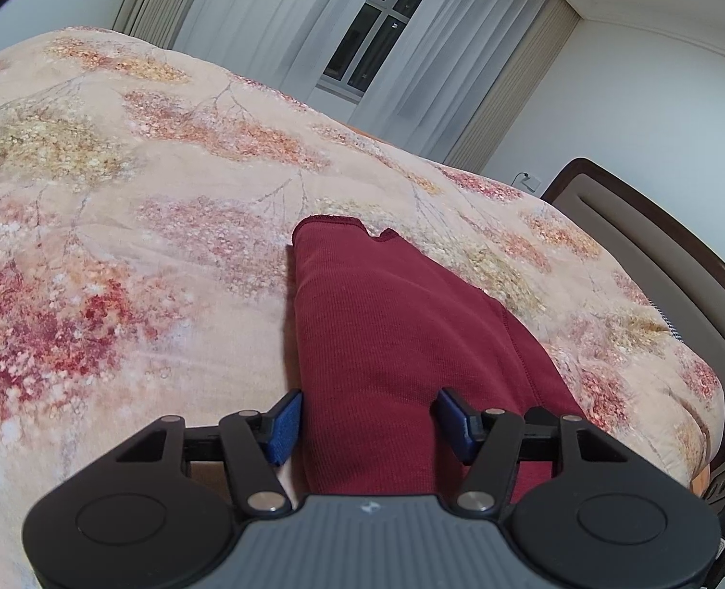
How far do you reckon the brown padded headboard at (656, 266) is from the point at (512, 147) in cm? Round it. (Use "None" if it's out of view.)
=> 174 cm
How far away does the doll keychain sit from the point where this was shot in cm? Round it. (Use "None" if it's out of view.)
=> None
Please report the distance between the lens and the floral bedspread at (127, 266). Use cm. Round it. (Use "None" if it's out of view.)
=> 17 cm
